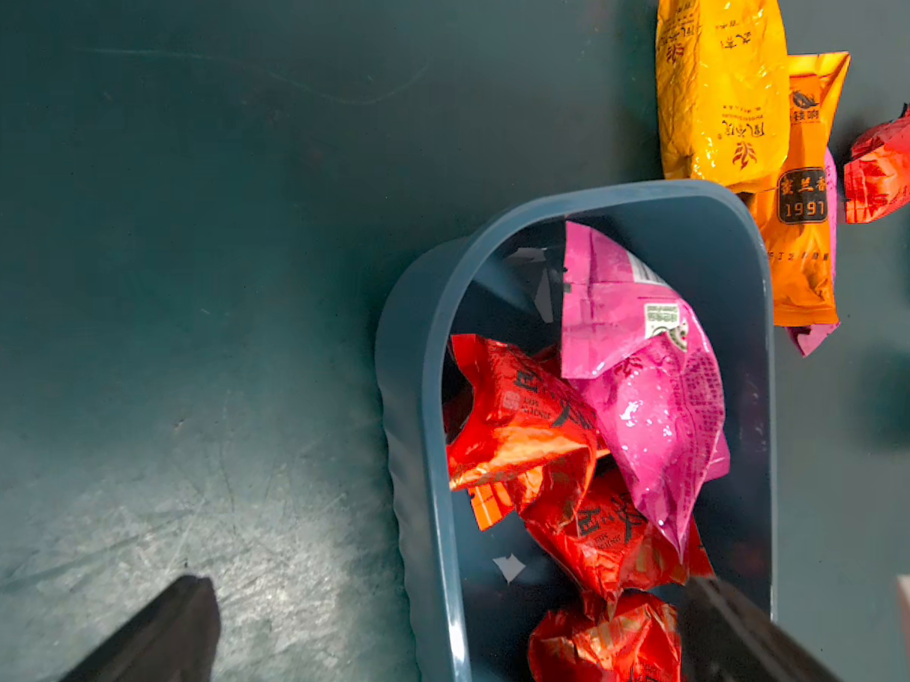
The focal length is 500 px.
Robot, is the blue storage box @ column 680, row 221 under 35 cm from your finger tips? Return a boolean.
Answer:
true
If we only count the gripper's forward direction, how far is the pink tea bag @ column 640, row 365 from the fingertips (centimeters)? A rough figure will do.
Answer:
9 cm along the approach axis.
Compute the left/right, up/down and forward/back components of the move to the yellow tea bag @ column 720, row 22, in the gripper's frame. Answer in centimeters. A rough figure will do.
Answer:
The fingertips will meet the yellow tea bag @ column 720, row 22 after a gripper-frame move of 12 cm to the right, 10 cm up and 20 cm forward.
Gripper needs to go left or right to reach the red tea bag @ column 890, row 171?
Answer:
Right, judging by the image.
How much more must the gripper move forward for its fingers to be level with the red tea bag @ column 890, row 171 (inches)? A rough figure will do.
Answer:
Approx. 11 in.
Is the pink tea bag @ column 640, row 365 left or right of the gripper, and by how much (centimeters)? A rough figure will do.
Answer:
Roughly 7 cm to the right for the pink tea bag @ column 640, row 365.
